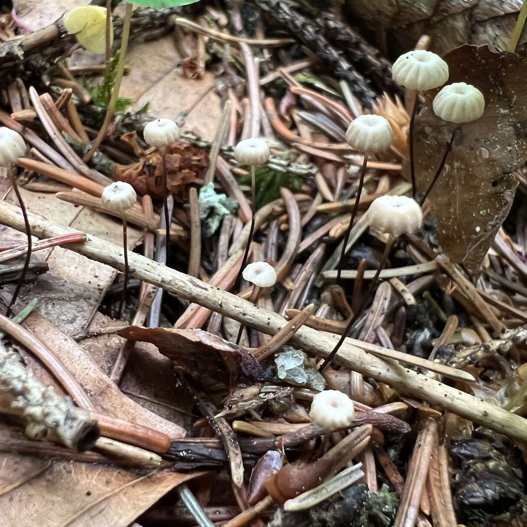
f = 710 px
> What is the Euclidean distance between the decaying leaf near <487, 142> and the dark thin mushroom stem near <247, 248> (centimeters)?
roughly 3.0 cm
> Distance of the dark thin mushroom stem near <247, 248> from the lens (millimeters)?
roughly 78 mm
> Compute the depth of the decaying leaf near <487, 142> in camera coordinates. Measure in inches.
roughly 3.2 in
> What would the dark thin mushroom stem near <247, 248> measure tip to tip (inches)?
roughly 0.8 in
